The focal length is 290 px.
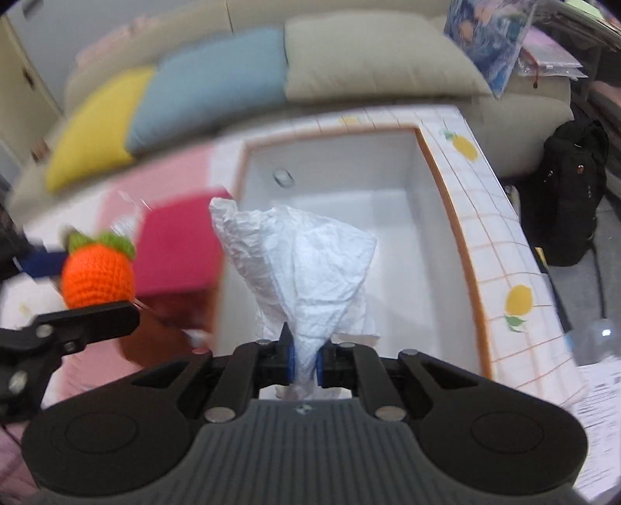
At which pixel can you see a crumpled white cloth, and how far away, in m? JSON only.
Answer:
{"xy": [306, 267], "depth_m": 0.118}

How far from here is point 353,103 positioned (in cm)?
53.5

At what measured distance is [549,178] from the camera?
52.0 cm

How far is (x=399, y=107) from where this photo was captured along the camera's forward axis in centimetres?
51.1

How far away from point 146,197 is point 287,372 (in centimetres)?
55.9

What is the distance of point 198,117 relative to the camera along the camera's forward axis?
55.2 cm

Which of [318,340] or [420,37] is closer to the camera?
[318,340]

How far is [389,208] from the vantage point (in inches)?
15.18

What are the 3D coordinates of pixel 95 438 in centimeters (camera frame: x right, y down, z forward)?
(-4.4, 3.7, 4.0)

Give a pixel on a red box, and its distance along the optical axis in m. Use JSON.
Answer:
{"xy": [179, 248], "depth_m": 0.269}

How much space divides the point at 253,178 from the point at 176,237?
13.1 centimetres

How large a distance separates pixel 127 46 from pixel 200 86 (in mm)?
891

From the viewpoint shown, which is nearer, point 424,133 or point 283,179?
point 283,179

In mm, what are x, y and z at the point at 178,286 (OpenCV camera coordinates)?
(-118, 22, 247)

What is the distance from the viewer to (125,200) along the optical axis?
1.738 feet

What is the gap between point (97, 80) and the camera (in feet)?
3.029

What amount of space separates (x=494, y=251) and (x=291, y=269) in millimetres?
328

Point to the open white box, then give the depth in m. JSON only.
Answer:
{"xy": [422, 232], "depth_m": 0.348}

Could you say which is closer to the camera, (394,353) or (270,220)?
(270,220)

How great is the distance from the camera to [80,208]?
0.576 meters

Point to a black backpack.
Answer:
[571, 182]
